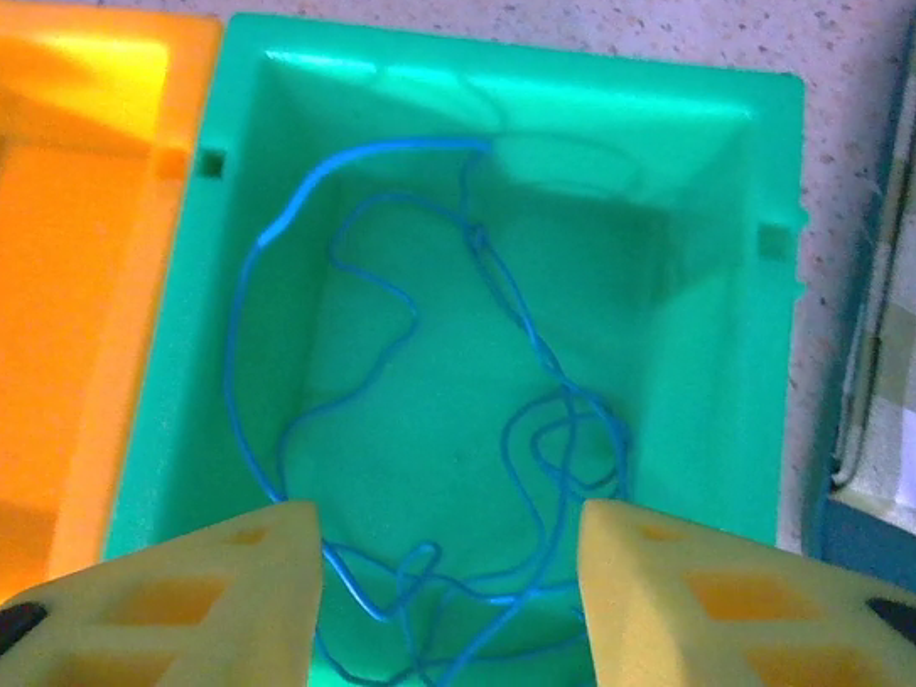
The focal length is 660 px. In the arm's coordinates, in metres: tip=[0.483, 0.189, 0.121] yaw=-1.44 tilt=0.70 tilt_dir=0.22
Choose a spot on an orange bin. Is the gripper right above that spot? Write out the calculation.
Orange bin: pixel (49, 216)
Going straight down, the gripper lands at: (472, 489)
Gap right in the image ≈ -0.139 m
Gap up in the image ≈ 0.087 m
Image right, in the arm's axes = (cos(yaw), sin(yaw)) = (cos(-1.44), sin(-1.44)) = (0.130, -0.991)
Image up, in the arm's axes = (-sin(yaw), cos(yaw)) = (0.991, 0.130)
Move = gap right × image right + gap up × image up = -0.139 × (0.130, -0.991) + 0.087 × (0.991, 0.130) = (0.068, 0.149) m
Target = tip + move = (0.483, 0.189) + (0.068, 0.149) = (0.551, 0.338) m
Distance to move = √(0.068² + 0.149²) = 0.164 m
Lined up (within 0.02 m)? 0.164 ≥ 0.02, so no
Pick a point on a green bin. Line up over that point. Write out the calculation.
Green bin: pixel (741, 301)
Going straight down, the gripper lands at: (472, 489)
Gap right in the image ≈ 0.053 m
Gap up in the image ≈ 0.038 m
Image right, in the arm's axes = (cos(yaw), sin(yaw)) = (cos(-1.44), sin(-1.44)) = (0.130, -0.991)
Image up, in the arm's axes = (-sin(yaw), cos(yaw)) = (0.991, 0.130)
Move = gap right × image right + gap up × image up = 0.053 × (0.130, -0.991) + 0.038 × (0.991, 0.130) = (0.045, -0.048) m
Target = tip + move = (0.483, 0.189) + (0.045, -0.048) = (0.528, 0.141) m
Distance to move = √(0.045² + (-0.048)²) = 0.066 m
Lined up before moving (within 0.02 m)? 0.066 ≥ 0.02, so no
